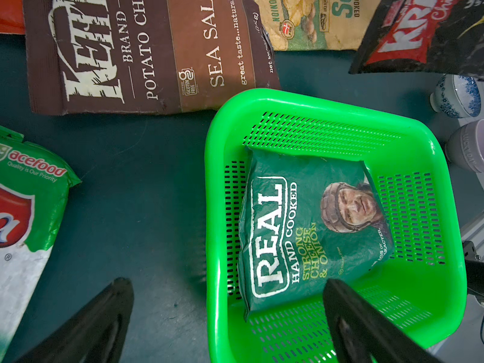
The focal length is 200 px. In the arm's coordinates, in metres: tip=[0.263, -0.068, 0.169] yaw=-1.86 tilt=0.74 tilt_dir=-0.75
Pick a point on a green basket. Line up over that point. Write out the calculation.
Green basket: pixel (212, 189)
Where the gripper would land: (178, 245)
Gap right in the picture ≈ 0.012 m
Gap up in the picture ≈ 0.053 m
Picture right, in the arm's axes = (cos(yaw), sin(yaw)) = (cos(-1.86), sin(-1.86)) = (-0.285, -0.958)
Picture up, in the arm's axes = (-sin(yaw), cos(yaw)) = (0.958, -0.285)
Move = gap right * picture right + gap up * picture up = 0.012 * (-0.285, -0.958) + 0.053 * (0.958, -0.285) = (0.047, -0.027) m
New position = tip + move = (0.263, -0.068) + (0.047, -0.027) = (0.310, -0.095) m
Distance to move = sqrt(0.047^2 + (-0.027)^2) = 0.054 m
Lined up before moving (within 0.02 m)? 0.054 >= 0.02, so no
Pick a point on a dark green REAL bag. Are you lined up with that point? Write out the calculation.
Dark green REAL bag: pixel (312, 220)
Where the gripper would land: (178, 245)
Gap right in the picture ≈ 0.177 m
Gap up in the picture ≈ 0.027 m
Picture right, in the arm's axes = (cos(yaw), sin(yaw)) = (cos(-1.86), sin(-1.86)) = (-0.285, -0.958)
Picture up, in the arm's axes = (-sin(yaw), cos(yaw)) = (0.958, -0.285)
Move = gap right * picture right + gap up * picture up = 0.177 * (-0.285, -0.958) + 0.027 * (0.958, -0.285) = (-0.025, -0.177) m
New position = tip + move = (0.263, -0.068) + (-0.025, -0.177) = (0.238, -0.245) m
Distance to move = sqrt((-0.025)^2 + (-0.177)^2) = 0.179 m
Lined up (within 0.02 m)? 0.179 >= 0.02, so no
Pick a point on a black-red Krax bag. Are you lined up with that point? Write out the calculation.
Black-red Krax bag: pixel (431, 34)
Where the gripper would land: (178, 245)
Gap right in the picture ≈ 0.260 m
Gap up in the picture ≈ 0.228 m
Picture right, in the arm's axes = (cos(yaw), sin(yaw)) = (cos(-1.86), sin(-1.86)) = (-0.285, -0.958)
Picture up, in the arm's axes = (-sin(yaw), cos(yaw)) = (0.958, -0.285)
Move = gap right * picture right + gap up * picture up = 0.260 * (-0.285, -0.958) + 0.228 * (0.958, -0.285) = (0.144, -0.314) m
New position = tip + move = (0.263, -0.068) + (0.144, -0.314) = (0.407, -0.382) m
Distance to move = sqrt(0.144^2 + (-0.314)^2) = 0.345 m
Lined up (within 0.02 m)? 0.345 >= 0.02, so no
